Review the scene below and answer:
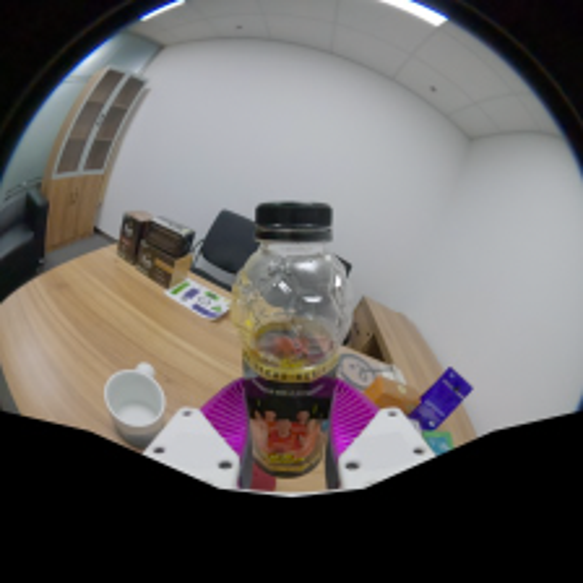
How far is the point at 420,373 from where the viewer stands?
2.788 feet

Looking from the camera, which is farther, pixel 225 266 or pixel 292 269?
pixel 225 266

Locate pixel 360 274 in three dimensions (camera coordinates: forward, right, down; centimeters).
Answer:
(176.7, 54.1, -12.6)

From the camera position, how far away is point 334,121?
4.479 feet

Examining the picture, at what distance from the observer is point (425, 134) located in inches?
51.40

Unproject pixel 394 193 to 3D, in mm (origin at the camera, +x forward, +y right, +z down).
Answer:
(1532, 789, -751)

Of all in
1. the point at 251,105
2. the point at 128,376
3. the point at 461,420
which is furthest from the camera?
the point at 251,105

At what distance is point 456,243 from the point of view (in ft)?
4.267

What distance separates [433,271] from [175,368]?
5.696 feet

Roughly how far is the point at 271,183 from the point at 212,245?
64.2cm

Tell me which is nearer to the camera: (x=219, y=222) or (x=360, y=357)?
(x=360, y=357)

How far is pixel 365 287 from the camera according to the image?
180.0 cm

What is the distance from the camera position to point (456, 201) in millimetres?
1402

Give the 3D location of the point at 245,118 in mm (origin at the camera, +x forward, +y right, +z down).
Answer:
(1382, -372, -1360)

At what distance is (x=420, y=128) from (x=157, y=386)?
2.214 m

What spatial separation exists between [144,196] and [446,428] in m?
2.572

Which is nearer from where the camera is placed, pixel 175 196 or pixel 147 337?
pixel 147 337

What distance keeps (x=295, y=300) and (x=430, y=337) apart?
4.943ft

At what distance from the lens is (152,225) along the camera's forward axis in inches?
20.58

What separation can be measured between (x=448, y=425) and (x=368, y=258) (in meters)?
1.381

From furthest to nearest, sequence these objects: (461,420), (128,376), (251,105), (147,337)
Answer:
(251,105), (461,420), (147,337), (128,376)

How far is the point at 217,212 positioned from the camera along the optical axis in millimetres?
1658

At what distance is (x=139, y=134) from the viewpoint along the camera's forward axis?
4.542 feet
